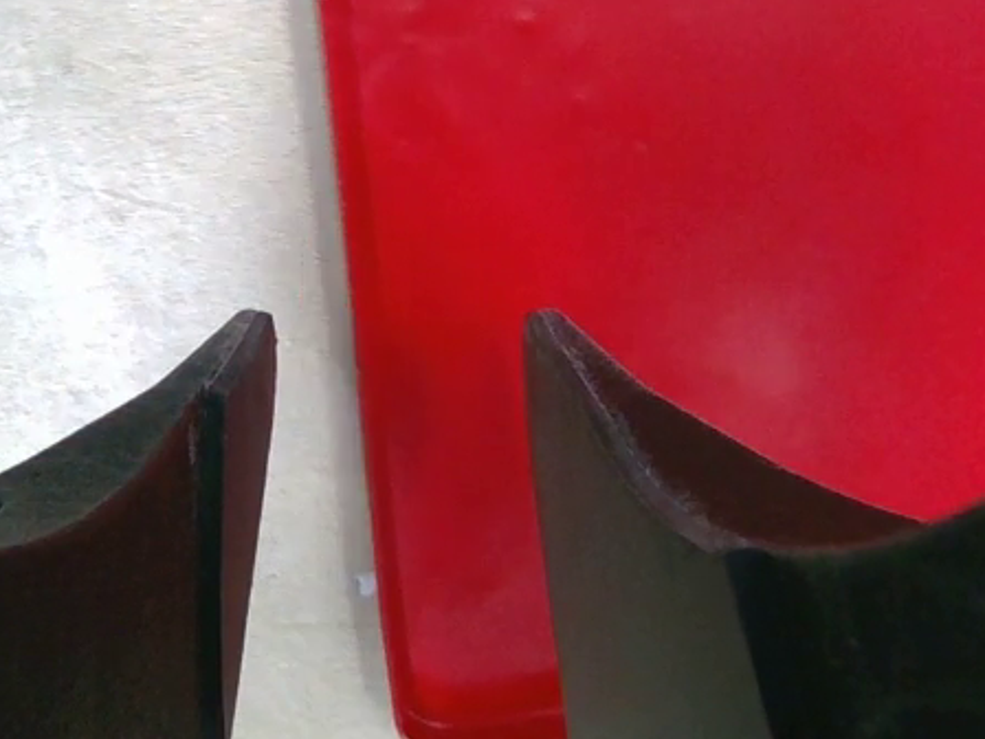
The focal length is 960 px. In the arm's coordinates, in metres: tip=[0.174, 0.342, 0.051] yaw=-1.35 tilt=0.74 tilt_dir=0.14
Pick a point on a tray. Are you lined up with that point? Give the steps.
Tray: at (821, 12)
Where the gripper would land, going straight down: (385, 275)
Gap right in the image ≈ 0.085 m
Gap up in the image ≈ 0.052 m
Image right, in the arm's axes = (cos(yaw), sin(yaw)) = (cos(-1.35), sin(-1.35)) = (0.219, -0.976)
Image up, in the arm's axes = (-sin(yaw), cos(yaw)) = (0.976, 0.219)
Move = gap right * image right + gap up * image up = 0.085 * (0.219, -0.976) + 0.052 * (0.976, 0.219) = (0.069, -0.072) m
Target = tip + move = (0.174, 0.342) + (0.069, -0.072) = (0.243, 0.270) m
Distance to move = sqrt(0.069^2 + (-0.072)^2) = 0.100 m
Lined up (within 0.02 m)? 0.100 >= 0.02, so no
